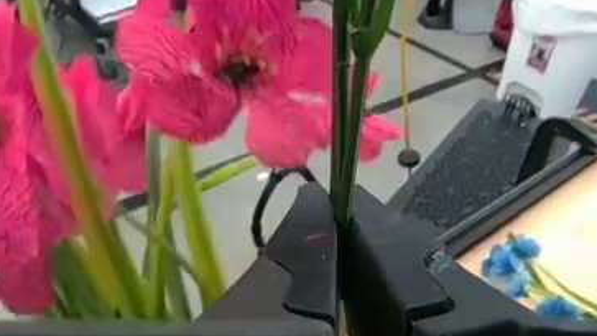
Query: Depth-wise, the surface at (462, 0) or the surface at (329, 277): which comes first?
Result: the surface at (329, 277)
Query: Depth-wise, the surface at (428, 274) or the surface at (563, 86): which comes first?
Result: the surface at (428, 274)
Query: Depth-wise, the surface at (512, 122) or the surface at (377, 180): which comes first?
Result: the surface at (512, 122)
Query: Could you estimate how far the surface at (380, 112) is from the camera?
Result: 2.43 m
